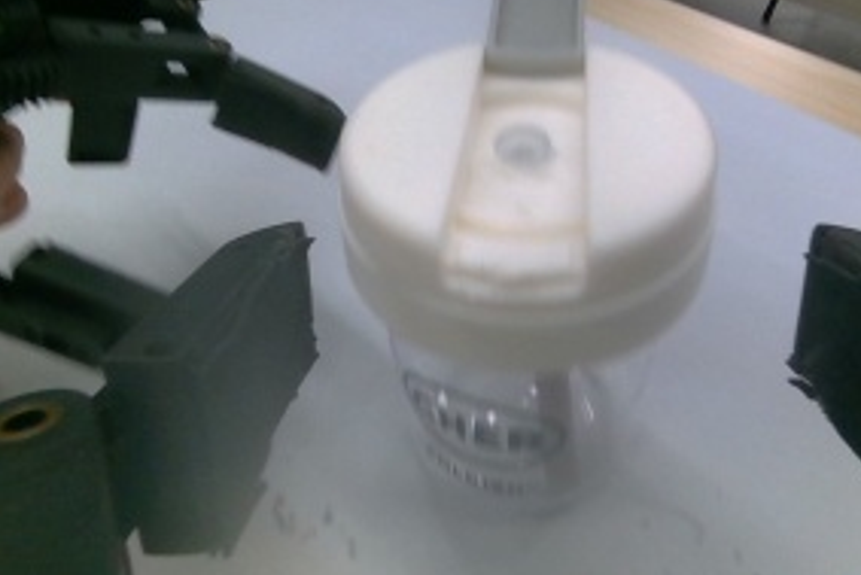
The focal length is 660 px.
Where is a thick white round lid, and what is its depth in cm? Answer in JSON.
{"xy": [524, 184], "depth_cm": 12.5}
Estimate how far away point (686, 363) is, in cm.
23.0
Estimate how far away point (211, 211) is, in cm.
29.3
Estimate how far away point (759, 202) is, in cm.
29.2
